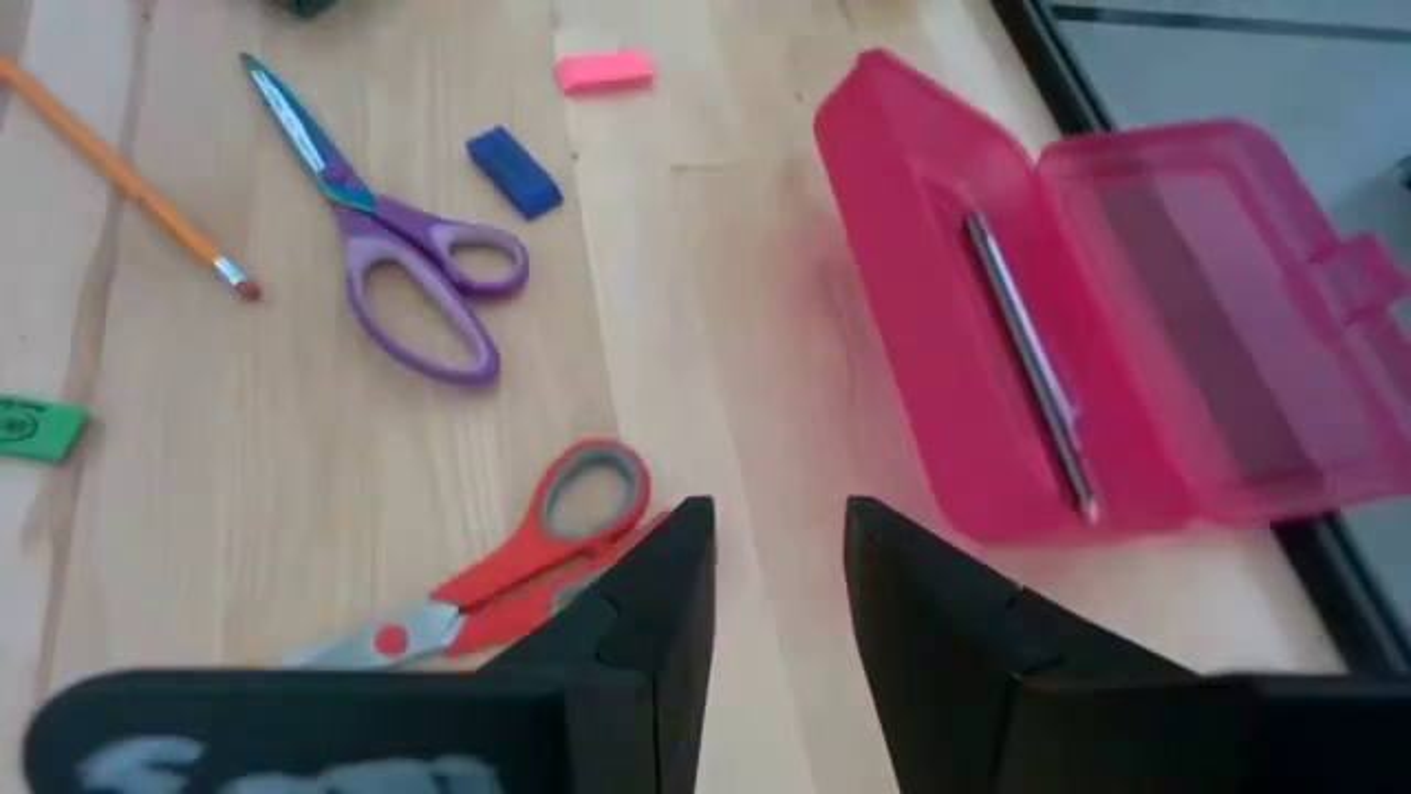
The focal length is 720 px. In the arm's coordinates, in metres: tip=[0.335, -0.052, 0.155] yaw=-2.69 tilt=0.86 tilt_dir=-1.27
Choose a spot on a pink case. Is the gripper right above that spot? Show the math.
Pink case: pixel (1207, 301)
Spot straight below the gripper: (655, 671)
Offset right in the picture ≈ 0.282 m
Offset up in the picture ≈ 0.189 m
Picture right, in the arm's axes = (cos(yaw), sin(yaw)) = (cos(-2.69), sin(-2.69)) = (-0.900, -0.436)
Picture up, in the arm's axes = (-sin(yaw), cos(yaw)) = (0.436, -0.900)
Move = offset right × picture right + offset up × picture up = 0.282 × (-0.900, -0.436) + 0.189 × (0.436, -0.900) = (-0.171, -0.293) m
New position = tip + move = (0.335, -0.052) + (-0.171, -0.293) = (0.164, -0.345) m
Distance to move = √((-0.171)² + (-0.293)²) = 0.339 m
Lined up (within 0.02 m)? 0.339 ≥ 0.02, so no
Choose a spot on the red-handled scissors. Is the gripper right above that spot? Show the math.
Red-handled scissors: pixel (508, 594)
Spot straight below the gripper: (655, 671)
Offset right in the picture ≈ -0.054 m
Offset up in the picture ≈ 0.023 m
Picture right, in the arm's axes = (cos(yaw), sin(yaw)) = (cos(-2.69), sin(-2.69)) = (-0.900, -0.436)
Picture up, in the arm's axes = (-sin(yaw), cos(yaw)) = (0.436, -0.900)
Move = offset right × picture right + offset up × picture up = -0.054 × (-0.900, -0.436) + 0.023 × (0.436, -0.900) = (0.059, 0.003) m
New position = tip + move = (0.335, -0.052) + (0.059, 0.003) = (0.394, -0.049) m
Distance to move = √(0.059² + 0.003²) = 0.059 m
Lined up (within 0.02 m)? 0.059 ≥ 0.02, so no
